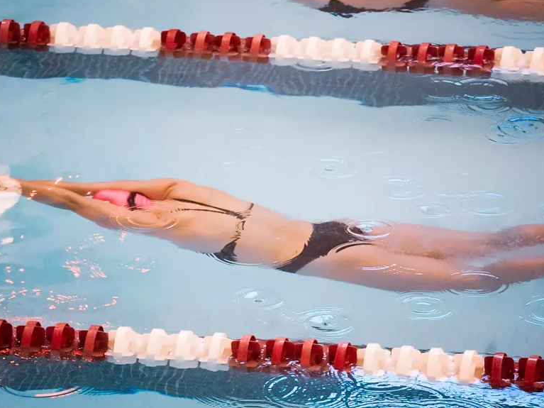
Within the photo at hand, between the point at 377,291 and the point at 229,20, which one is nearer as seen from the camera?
the point at 377,291

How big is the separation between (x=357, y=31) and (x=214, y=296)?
237 centimetres

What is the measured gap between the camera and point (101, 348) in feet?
19.5

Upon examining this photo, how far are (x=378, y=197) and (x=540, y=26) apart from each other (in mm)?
1733

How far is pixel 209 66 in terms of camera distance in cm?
808

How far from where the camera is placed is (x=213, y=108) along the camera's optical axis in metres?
7.69

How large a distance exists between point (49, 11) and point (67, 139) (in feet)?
4.19

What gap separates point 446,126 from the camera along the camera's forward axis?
7460 millimetres

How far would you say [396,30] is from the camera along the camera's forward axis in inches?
326

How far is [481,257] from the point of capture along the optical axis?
21.2 ft

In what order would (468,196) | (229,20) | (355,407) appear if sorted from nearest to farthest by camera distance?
1. (355,407)
2. (468,196)
3. (229,20)

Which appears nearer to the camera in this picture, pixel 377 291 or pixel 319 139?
pixel 377 291

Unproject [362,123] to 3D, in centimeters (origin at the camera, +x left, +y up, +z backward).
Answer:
(-37, 33, -756)

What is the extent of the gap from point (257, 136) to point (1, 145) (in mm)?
1025

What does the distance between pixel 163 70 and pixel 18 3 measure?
0.91 metres

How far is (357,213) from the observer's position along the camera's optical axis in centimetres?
679

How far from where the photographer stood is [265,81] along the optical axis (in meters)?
7.93

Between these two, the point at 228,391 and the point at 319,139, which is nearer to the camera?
the point at 228,391

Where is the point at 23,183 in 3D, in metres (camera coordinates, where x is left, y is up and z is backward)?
(0.94, 0.08, -7.00)

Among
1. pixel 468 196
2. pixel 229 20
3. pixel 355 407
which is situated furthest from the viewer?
pixel 229 20

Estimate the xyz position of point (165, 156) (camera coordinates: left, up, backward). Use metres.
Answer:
(0.42, 0.19, -7.26)

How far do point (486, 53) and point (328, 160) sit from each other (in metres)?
1.10

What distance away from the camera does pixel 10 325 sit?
5985 mm
